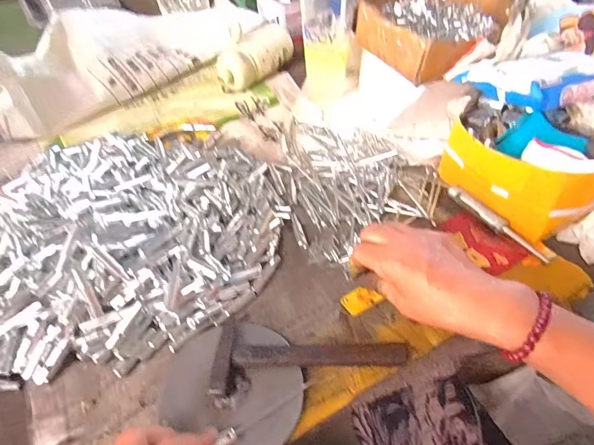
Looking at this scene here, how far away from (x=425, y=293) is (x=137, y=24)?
74.9 centimetres

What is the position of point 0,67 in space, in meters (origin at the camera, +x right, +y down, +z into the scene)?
(-0.404, -0.211, 0.532)

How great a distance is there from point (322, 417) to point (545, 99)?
390 mm

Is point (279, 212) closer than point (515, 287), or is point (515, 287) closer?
point (515, 287)

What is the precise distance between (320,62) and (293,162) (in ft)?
0.590

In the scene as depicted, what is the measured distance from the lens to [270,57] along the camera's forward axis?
0.677 meters

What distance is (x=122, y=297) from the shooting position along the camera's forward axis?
381 mm

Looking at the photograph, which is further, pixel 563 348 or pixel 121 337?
pixel 121 337

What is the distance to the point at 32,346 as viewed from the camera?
36.6 cm

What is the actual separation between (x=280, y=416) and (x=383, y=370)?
10.1 cm

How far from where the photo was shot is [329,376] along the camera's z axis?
1.152 feet

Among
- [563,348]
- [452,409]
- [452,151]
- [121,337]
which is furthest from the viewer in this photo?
[452,151]

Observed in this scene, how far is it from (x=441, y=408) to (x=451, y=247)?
0.190 m

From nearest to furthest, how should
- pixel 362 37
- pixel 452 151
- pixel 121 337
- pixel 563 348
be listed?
pixel 563 348 → pixel 121 337 → pixel 452 151 → pixel 362 37

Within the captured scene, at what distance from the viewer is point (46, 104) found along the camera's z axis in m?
0.600

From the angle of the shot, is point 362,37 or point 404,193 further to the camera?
point 362,37

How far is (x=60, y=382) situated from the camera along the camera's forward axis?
36.8cm

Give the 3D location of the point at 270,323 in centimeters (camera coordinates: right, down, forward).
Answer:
(-2.7, 10.3, 38.9)

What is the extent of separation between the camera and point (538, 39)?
0.478 meters

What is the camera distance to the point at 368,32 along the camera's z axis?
1.764 feet

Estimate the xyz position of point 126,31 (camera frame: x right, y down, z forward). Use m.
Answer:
(-0.320, -0.358, 0.730)

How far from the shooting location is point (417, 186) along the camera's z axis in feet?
1.655

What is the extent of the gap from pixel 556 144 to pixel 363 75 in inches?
13.26
